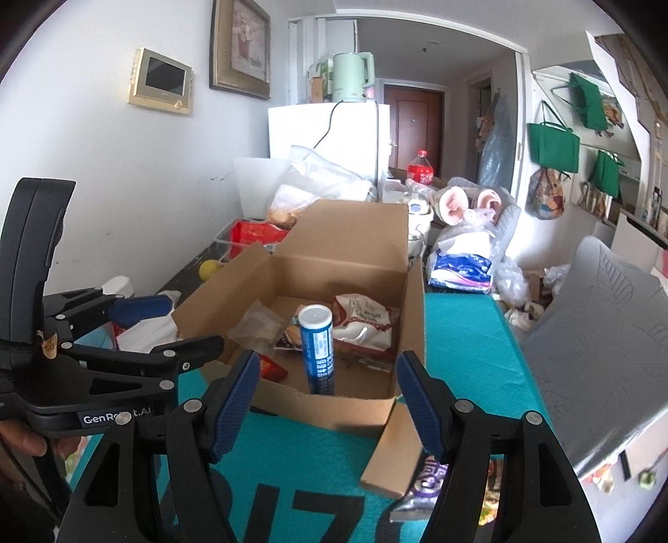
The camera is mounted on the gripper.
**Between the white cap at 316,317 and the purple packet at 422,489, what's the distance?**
About 7.4 in.

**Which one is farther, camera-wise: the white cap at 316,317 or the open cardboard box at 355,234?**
The more distant is the open cardboard box.

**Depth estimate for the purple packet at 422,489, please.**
It's 6.5 in away.

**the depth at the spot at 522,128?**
Roughly 45.9 in.

